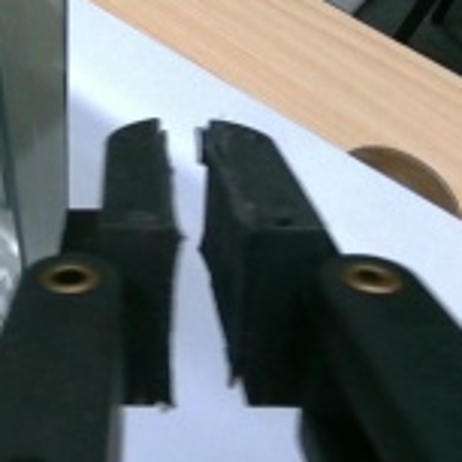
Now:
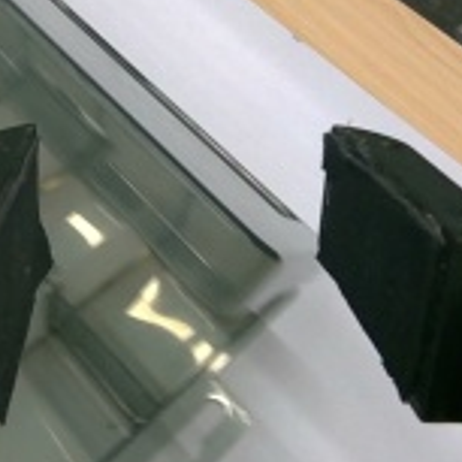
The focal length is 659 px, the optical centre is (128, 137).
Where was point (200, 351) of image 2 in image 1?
out of view
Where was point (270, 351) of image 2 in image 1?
hidden
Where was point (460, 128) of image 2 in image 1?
[293, 76]
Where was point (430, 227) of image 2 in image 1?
on the gripper
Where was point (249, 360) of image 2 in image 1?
out of view
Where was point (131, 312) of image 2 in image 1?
out of view
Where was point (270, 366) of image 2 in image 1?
out of view
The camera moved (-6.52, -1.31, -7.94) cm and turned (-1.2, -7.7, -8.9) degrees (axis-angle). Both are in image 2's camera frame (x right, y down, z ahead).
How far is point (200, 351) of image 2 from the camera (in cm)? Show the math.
Match in image 1: out of view, so can't triangulate
Depth by eye ~ 23.6 cm
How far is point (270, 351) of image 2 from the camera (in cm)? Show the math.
Match in image 1: hidden, so can't triangulate
Depth by eye ~ 24.1 cm
